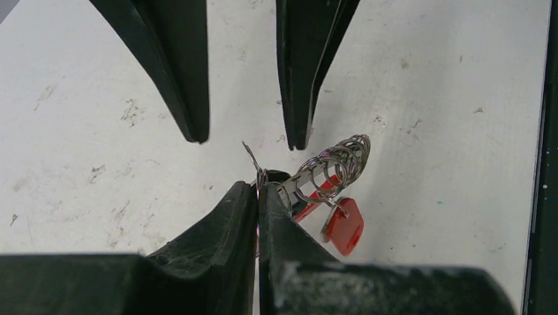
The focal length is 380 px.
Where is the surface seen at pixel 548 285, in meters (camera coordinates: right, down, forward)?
(0.152, 0.072, 0.219)

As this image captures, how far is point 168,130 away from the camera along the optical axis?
1.179 feet

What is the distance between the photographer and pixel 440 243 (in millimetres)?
245

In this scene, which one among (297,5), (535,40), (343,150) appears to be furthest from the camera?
(535,40)

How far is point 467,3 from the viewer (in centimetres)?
32.5

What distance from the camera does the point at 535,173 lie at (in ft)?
0.813

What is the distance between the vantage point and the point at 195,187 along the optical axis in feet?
1.050

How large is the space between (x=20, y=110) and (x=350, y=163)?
44.3 cm

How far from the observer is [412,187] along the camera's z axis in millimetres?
267

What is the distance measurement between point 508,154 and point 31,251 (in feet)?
1.303

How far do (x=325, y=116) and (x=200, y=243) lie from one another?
0.242 m

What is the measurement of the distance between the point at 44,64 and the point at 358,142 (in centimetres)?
46.7

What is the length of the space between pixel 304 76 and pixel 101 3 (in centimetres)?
7.2

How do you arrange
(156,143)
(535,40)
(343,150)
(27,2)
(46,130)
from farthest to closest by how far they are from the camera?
(27,2)
(46,130)
(156,143)
(535,40)
(343,150)

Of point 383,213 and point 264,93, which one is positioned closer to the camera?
point 383,213

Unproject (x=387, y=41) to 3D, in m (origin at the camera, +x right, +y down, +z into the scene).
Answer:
(0.094, -0.102, 0.332)

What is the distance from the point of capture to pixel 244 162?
12.47 inches

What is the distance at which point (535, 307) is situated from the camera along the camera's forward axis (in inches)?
8.51

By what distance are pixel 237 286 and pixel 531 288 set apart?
212mm

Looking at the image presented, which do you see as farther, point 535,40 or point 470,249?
point 535,40

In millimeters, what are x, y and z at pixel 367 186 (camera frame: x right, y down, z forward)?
(63, 21, 276)

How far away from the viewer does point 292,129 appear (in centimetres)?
15.9

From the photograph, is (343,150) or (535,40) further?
(535,40)
